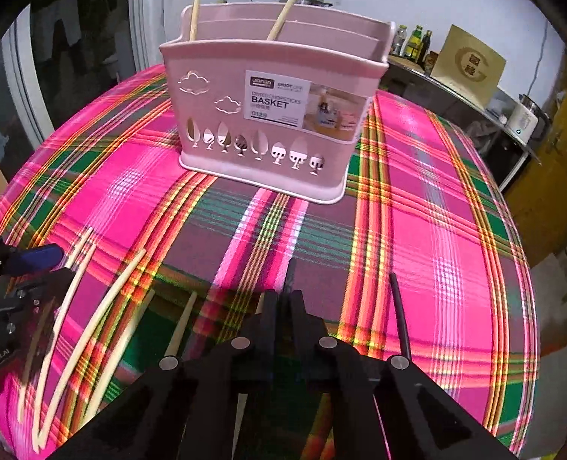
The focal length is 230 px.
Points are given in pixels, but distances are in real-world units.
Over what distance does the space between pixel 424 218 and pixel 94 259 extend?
0.267 meters

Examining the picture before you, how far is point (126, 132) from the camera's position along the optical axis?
0.711ft

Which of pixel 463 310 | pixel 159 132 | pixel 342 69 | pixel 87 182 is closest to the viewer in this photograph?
pixel 342 69

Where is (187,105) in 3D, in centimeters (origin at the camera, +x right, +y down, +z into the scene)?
(-6.8, -9.0, 13.9)

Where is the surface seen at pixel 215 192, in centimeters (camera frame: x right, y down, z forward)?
(-5.1, -2.9, 16.8)

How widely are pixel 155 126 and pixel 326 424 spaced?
31.8 centimetres

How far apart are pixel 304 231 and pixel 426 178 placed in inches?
6.50

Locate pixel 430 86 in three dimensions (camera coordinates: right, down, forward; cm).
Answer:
(82.9, -82.4, 92.2)

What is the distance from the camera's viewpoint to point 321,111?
0.120 metres

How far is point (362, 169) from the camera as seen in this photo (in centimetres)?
20.7

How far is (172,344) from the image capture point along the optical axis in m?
0.103

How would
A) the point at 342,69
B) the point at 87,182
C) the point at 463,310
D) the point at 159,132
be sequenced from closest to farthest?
the point at 342,69, the point at 463,310, the point at 87,182, the point at 159,132

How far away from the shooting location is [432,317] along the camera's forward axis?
124 millimetres

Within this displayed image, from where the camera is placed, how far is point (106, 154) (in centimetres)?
19.2

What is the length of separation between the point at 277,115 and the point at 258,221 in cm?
7.1

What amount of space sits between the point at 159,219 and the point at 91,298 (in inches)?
3.00

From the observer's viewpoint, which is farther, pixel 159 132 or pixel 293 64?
pixel 159 132

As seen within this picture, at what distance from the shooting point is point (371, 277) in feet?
0.455

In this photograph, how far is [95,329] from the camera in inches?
3.87

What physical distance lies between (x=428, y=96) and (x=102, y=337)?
1.532m

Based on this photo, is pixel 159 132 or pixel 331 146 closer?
pixel 331 146

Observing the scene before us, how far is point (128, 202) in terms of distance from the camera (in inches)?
6.14

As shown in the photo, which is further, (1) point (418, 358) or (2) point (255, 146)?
(2) point (255, 146)
